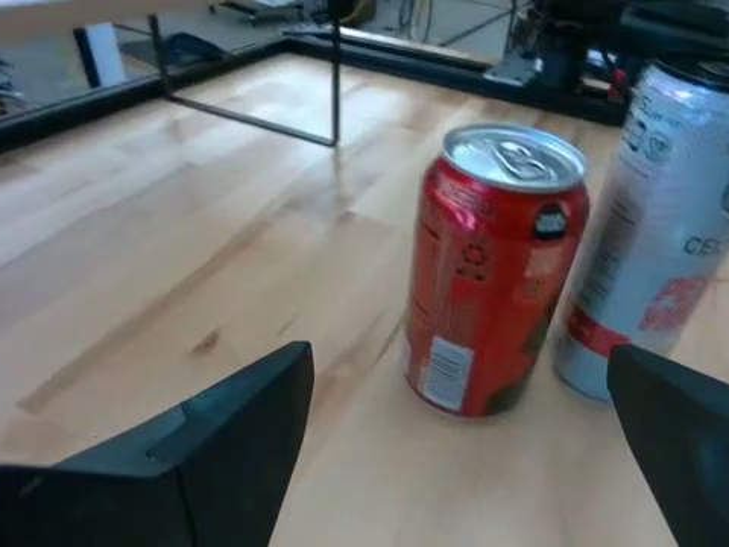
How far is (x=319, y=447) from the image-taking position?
8.57 inches

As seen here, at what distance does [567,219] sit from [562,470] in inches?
4.61

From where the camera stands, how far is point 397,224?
14.25 inches

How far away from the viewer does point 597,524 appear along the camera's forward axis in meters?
0.189

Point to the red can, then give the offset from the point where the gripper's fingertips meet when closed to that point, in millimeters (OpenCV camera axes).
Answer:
(497, 274), offset (25, -20, 63)

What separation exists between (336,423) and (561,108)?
0.494 meters

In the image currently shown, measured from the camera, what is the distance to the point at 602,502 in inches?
7.74

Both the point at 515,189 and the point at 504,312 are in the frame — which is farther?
the point at 504,312

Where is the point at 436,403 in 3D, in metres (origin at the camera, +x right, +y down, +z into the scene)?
(0.034, 0.060, 0.225)

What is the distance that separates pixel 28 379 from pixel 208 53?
46.2 cm

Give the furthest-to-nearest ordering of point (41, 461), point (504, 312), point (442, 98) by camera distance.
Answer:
point (442, 98) > point (41, 461) > point (504, 312)

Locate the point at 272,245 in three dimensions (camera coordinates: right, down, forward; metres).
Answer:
(-0.060, -0.019, 0.336)

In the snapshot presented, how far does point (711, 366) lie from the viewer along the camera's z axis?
257mm

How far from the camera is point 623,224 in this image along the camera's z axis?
18.6cm

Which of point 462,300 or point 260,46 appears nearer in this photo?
point 462,300

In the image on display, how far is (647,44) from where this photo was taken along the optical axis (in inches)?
29.60

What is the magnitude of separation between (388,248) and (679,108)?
206mm

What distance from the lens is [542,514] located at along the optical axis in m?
0.193
